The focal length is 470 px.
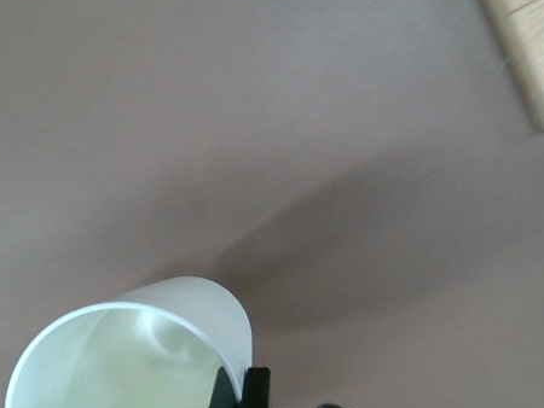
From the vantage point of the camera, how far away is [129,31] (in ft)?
0.751

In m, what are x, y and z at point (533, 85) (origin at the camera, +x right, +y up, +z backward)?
(0.117, 0.053, -0.210)

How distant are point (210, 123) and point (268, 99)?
0.031 metres

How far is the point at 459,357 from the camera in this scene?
24.6 cm

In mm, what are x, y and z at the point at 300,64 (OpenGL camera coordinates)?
(14, 67, -226)

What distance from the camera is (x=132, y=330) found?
0.216 meters

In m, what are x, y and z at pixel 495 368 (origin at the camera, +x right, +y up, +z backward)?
(0.119, -0.088, -0.245)

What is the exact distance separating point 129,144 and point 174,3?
0.072 m

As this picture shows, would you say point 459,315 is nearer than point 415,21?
No

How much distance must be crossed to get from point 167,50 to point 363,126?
0.102 metres

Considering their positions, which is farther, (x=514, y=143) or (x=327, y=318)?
(x=327, y=318)

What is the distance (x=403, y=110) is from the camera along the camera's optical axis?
226 mm

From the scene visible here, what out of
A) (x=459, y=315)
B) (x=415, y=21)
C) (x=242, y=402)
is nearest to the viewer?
(x=242, y=402)

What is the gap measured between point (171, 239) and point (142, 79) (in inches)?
3.24

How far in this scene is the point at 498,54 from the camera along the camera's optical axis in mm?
219

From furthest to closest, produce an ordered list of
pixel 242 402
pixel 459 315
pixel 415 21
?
pixel 459 315 → pixel 415 21 → pixel 242 402

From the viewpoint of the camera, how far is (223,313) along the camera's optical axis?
18.2cm

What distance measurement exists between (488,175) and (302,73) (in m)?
0.104

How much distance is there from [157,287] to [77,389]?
0.048 meters

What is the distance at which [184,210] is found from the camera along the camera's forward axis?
0.243m

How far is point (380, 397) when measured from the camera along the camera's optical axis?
25.3cm

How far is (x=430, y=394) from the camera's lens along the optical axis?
0.250 metres
